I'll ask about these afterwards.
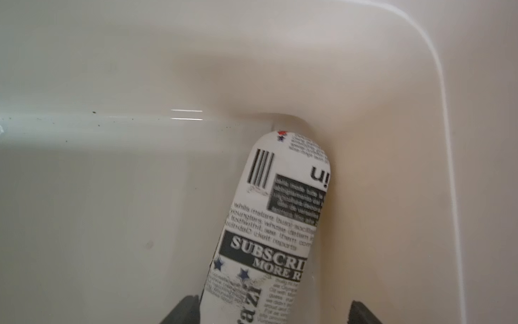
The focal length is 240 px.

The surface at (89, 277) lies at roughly 17.3cm from the camera.
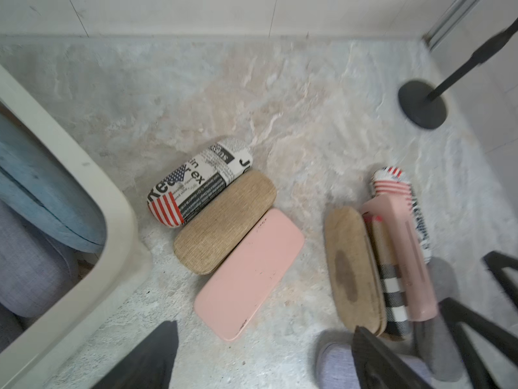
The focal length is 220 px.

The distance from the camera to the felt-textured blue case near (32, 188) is 16.3cm.
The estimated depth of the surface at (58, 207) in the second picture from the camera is 16.7cm.
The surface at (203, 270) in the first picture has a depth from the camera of 17.9cm.
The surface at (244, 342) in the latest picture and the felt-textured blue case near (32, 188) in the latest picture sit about 25.6cm from each other.
